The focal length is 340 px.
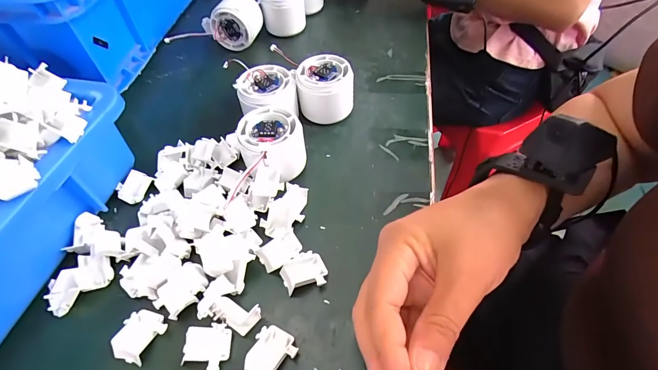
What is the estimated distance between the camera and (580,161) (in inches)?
7.63

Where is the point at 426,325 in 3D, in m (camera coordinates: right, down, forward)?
(0.051, 0.073, 0.178)

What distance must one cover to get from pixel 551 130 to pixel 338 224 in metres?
0.17

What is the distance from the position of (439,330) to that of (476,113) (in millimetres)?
661

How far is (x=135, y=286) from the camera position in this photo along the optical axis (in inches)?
10.37

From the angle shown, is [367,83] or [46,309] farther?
[367,83]

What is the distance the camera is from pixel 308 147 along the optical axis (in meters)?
0.35

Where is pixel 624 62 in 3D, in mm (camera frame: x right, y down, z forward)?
(1189, -494, 1378)

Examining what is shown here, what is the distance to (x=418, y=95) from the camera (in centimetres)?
39.2

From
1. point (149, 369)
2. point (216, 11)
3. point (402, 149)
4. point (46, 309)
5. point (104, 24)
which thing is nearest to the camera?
point (149, 369)

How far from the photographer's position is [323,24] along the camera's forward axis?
0.51m

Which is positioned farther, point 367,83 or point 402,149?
point 367,83

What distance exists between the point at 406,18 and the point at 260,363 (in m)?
0.51

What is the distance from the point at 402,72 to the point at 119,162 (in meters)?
0.33

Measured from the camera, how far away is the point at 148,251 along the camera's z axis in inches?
10.55

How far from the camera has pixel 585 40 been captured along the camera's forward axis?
64.2 cm

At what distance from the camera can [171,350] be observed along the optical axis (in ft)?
0.78

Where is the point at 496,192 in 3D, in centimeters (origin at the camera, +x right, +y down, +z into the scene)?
(10.4, 0.5, 21.3)

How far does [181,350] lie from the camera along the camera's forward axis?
239mm

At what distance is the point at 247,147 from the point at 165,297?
0.435 feet

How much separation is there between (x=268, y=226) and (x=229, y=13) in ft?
0.96

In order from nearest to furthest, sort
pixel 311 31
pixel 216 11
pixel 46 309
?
pixel 46 309 < pixel 216 11 < pixel 311 31

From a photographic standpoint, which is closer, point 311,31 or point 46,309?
point 46,309
